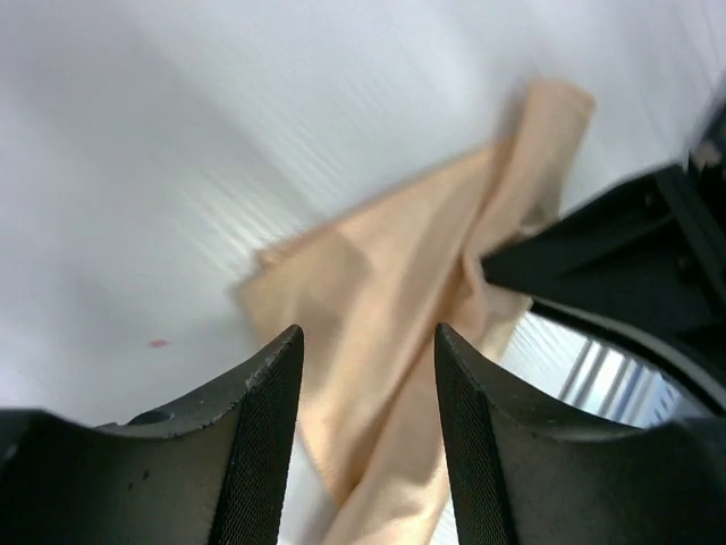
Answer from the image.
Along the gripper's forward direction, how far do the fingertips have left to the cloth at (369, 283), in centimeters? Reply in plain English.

The along-axis distance from the fingertips to the cloth at (369, 283) works out to 4.1 cm.

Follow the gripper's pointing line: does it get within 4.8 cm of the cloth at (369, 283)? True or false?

True.

